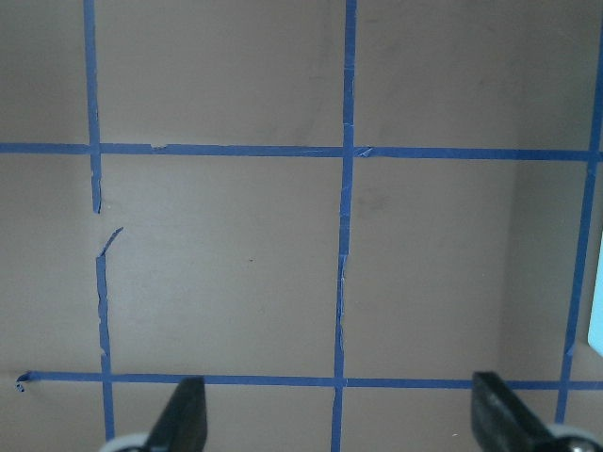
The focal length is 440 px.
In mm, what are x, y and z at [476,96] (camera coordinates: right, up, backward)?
(160, 120, -413)

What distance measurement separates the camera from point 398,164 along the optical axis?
16.70 inches

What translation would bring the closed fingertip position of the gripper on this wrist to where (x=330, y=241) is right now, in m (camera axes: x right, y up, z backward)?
(0.012, 0.041, -0.278)

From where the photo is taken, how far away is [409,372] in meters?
0.461

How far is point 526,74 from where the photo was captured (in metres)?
0.409

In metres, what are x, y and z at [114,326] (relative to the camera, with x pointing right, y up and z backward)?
(-0.202, -0.108, -0.455)

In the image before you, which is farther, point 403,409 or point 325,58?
point 403,409

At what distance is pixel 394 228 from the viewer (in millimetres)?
435

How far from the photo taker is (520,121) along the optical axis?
41.6 centimetres

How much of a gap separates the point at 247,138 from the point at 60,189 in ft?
0.633

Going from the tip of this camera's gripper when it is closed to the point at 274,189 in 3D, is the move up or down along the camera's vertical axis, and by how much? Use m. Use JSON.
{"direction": "up", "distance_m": 0.093}

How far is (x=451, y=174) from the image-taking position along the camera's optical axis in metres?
0.426

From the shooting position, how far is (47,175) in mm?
429

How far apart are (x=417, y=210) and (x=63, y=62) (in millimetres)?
369

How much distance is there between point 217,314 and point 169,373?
85 millimetres

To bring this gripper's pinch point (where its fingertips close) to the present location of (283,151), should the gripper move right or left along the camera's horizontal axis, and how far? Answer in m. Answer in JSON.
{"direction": "left", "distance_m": 0.034}

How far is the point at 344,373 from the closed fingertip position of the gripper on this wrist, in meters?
0.319

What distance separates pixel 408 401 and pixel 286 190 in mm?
260

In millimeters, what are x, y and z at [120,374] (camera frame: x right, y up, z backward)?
(-200, -162, -464)

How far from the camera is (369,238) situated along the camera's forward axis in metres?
0.437

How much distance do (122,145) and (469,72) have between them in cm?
34.0

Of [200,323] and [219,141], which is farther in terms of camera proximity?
[200,323]

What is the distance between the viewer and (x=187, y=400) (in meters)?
0.127

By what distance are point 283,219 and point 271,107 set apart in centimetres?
10.9
